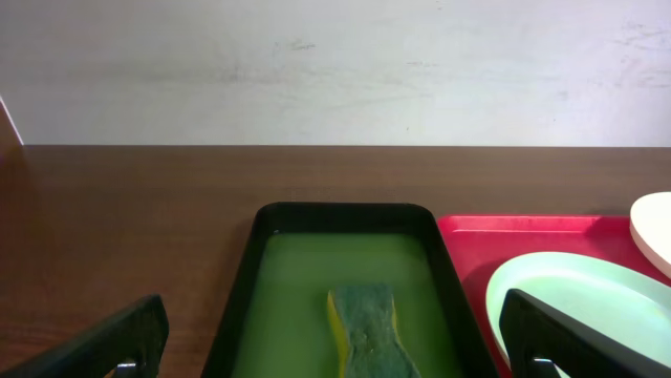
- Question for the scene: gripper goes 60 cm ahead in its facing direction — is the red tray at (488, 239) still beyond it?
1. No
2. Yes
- 1
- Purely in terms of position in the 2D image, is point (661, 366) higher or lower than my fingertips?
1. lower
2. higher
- 1
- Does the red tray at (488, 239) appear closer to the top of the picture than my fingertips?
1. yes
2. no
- 1
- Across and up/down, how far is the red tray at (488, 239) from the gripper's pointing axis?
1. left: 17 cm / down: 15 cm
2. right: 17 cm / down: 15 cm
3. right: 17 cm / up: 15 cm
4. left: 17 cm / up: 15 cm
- 2
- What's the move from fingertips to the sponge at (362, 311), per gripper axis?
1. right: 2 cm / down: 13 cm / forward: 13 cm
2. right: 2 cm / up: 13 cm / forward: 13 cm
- 1
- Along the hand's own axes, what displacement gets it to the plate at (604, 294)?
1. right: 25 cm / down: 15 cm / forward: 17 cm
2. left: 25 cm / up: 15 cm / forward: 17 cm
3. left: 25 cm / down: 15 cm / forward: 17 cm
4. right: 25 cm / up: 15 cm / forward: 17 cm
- 1
